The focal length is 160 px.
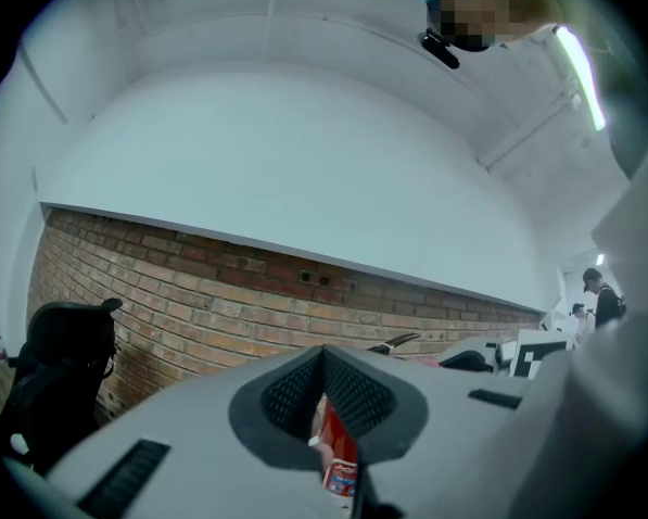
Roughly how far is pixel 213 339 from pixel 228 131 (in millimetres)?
840

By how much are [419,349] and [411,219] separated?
589 millimetres

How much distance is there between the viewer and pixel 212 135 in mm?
528

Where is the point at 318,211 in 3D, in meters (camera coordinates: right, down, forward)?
(-0.018, -0.162, 0.538)

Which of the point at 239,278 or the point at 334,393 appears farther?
the point at 239,278

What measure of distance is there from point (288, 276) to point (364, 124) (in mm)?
895

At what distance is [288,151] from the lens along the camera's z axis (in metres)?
0.575

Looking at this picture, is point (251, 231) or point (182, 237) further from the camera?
point (182, 237)

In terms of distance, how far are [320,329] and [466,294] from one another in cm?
76.9

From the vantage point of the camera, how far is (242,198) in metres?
0.490

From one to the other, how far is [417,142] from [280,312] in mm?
1226

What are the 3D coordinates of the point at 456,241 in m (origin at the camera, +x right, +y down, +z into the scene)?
(0.651, -0.092, 0.681)

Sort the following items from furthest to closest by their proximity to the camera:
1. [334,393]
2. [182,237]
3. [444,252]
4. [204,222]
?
[444,252] → [182,237] → [204,222] → [334,393]

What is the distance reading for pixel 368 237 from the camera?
55.8 cm

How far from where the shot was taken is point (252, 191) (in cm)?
50.2

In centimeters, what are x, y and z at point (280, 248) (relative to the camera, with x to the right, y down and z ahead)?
(-14.0, -3.7, 51.7)

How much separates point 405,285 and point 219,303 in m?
0.783

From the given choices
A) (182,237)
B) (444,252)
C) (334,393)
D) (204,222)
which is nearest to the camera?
(334,393)

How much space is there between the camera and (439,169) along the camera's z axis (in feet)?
2.654

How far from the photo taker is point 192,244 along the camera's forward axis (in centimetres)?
55.0

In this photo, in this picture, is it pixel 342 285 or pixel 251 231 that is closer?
pixel 251 231

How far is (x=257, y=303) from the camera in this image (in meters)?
0.554

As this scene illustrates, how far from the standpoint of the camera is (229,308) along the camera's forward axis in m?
0.524
